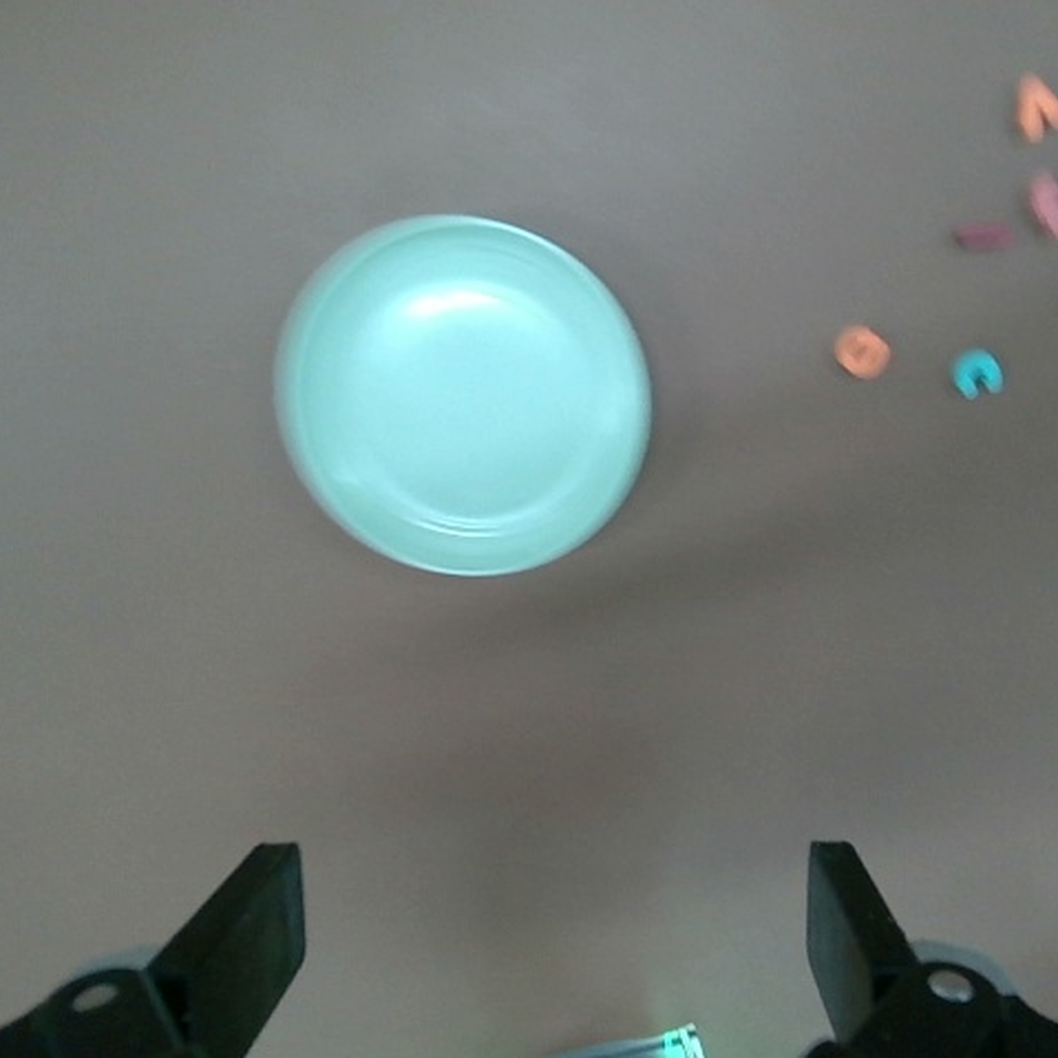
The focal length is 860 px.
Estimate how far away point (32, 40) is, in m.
0.433
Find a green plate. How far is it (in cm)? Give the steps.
Location: (462, 396)
Edge pixels: (462, 217), (462, 575)
Apparent size = 575 - 217 = 358 px
Physical size ≈ 19.7 cm
Distance = focal length * physical size / apparent size = 860 * 19.7 / 358 = 47.3 cm
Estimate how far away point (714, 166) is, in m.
0.462
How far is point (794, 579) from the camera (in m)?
0.534
